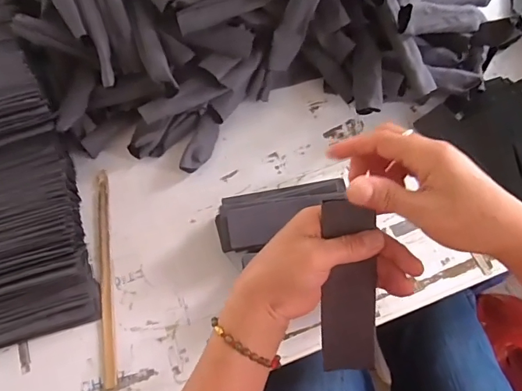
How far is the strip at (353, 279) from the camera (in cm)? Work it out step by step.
Endpoints: (347, 199), (347, 369)
Physical span ≈ 14.1 cm
Apparent span = 369 - 199 = 170 px
Focal length ≈ 460 px
Distance = focal length × physical span / apparent span = 460 × 14.1 / 170 = 38.2 cm
